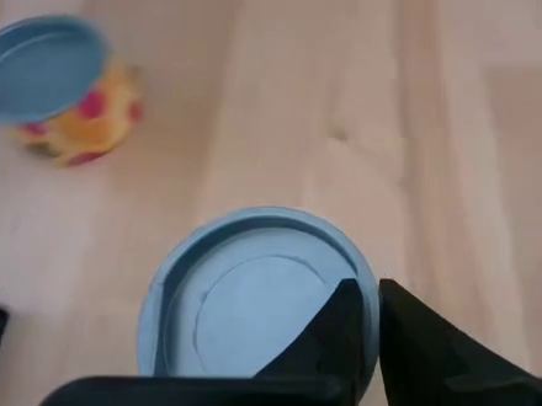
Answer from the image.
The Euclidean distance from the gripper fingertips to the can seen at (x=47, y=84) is 174 millimetres.
